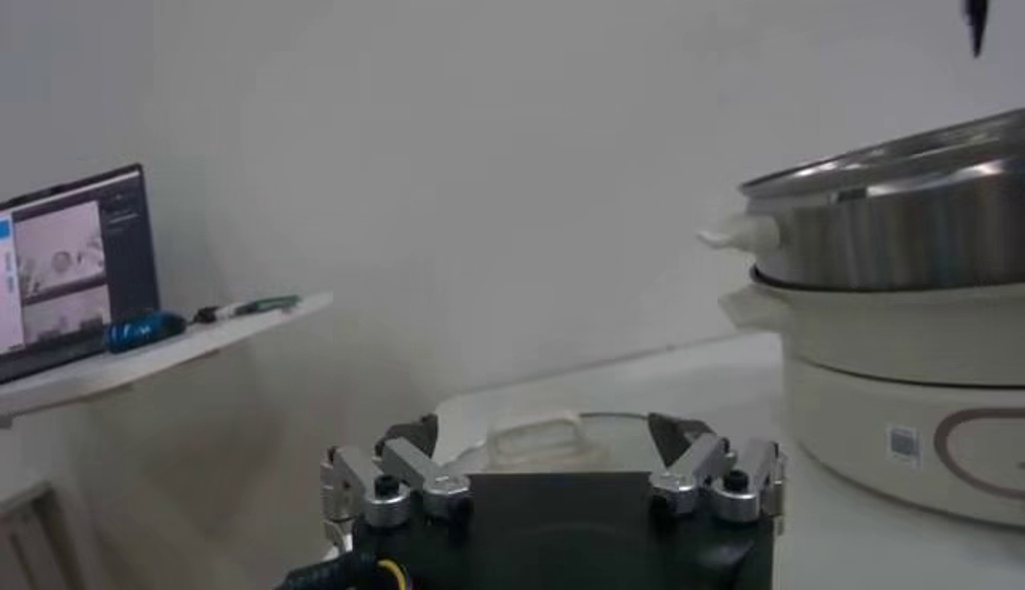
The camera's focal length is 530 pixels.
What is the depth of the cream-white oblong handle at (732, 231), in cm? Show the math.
True size ≈ 5.8 cm
Endpoints: (700, 229), (780, 235)
Size in the image = √((780 - 700)² + (235 - 229)²) = 80 px
Depth = focal length × true size / size in the image = 530 × 5.8 / 80 = 38.4 cm
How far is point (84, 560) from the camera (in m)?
0.989
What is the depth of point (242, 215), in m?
0.827
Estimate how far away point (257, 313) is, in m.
0.607
